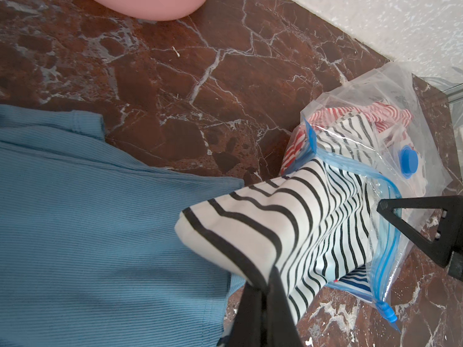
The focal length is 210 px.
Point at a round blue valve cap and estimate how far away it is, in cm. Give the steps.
Location: (407, 161)
Edge pixels: (406, 145), (411, 175)
Span in pixels = √((411 − 406)² + (175 − 145)²) = 30 px
Real span ≈ 5.0 cm
Distance from the camera = focal length × real span ÷ span in pixels = 210 × 5.0 ÷ 30 = 35.0 cm
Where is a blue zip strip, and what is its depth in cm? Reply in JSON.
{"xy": [387, 242], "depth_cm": 24.4}
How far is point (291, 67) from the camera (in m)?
0.318
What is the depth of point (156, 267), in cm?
17.8
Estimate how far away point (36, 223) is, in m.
0.145
